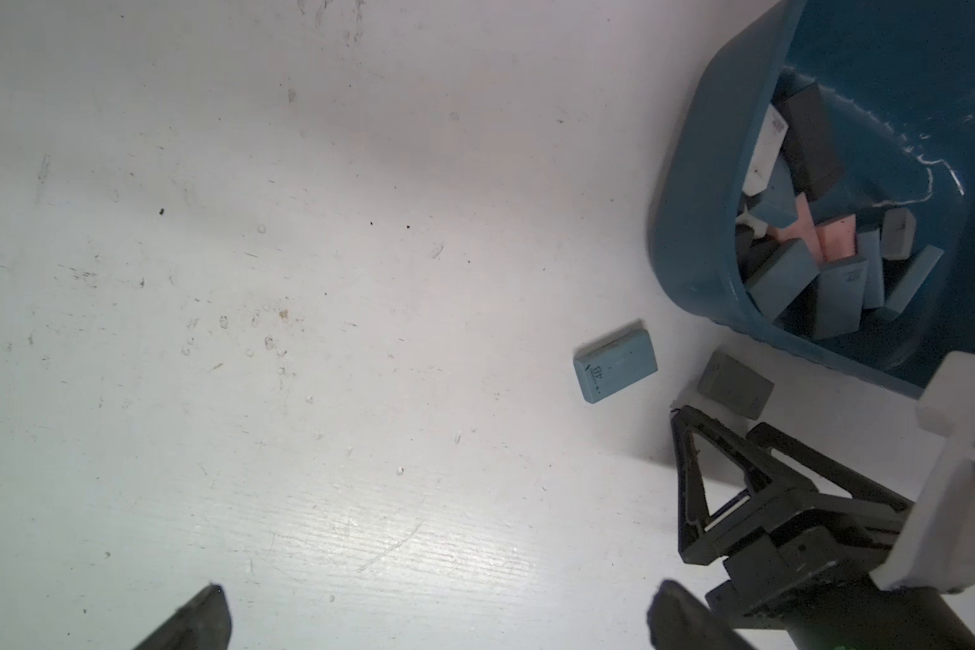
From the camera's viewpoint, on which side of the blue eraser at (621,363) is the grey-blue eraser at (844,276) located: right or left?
right
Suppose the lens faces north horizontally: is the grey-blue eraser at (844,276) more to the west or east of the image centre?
east
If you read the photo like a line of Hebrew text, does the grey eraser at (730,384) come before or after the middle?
before
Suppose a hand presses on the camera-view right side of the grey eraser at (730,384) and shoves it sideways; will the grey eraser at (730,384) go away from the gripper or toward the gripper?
toward the gripper
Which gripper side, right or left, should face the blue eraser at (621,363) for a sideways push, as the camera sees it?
right
